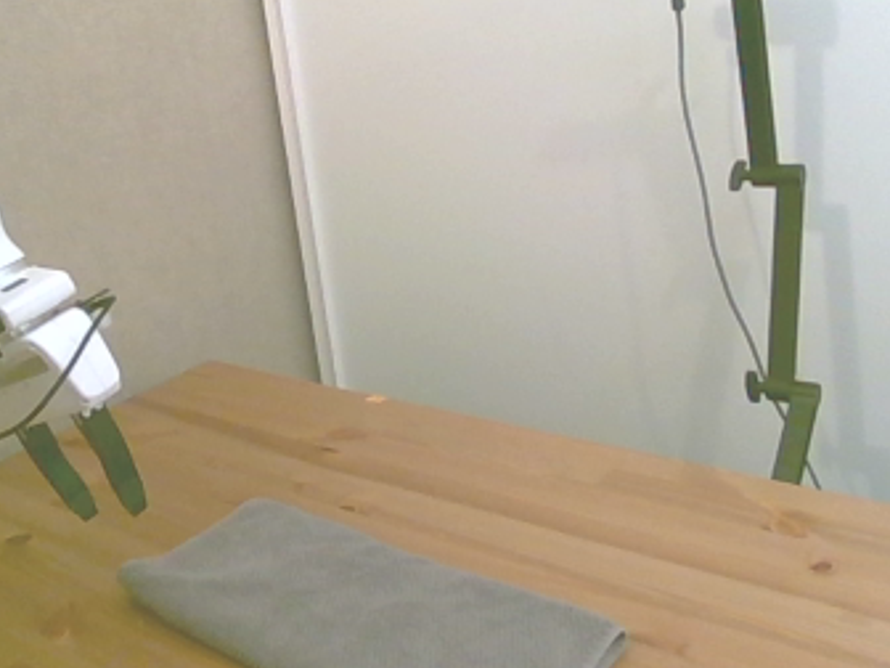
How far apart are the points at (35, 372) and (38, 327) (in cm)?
5.2
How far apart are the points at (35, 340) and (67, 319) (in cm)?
2.9
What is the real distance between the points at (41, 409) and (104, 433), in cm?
5.8
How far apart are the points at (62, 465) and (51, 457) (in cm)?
1.2
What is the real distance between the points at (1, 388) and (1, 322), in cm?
11.2
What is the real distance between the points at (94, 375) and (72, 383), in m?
0.017
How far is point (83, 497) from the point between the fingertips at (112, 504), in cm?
4.2
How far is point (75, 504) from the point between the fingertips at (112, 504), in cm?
4.3
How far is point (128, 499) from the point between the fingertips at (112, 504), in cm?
4.9
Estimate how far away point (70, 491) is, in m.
0.907
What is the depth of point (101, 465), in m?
0.839
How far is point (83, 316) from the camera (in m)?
0.810
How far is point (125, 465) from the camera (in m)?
0.846
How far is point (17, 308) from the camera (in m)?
0.786
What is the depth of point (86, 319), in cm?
81.0
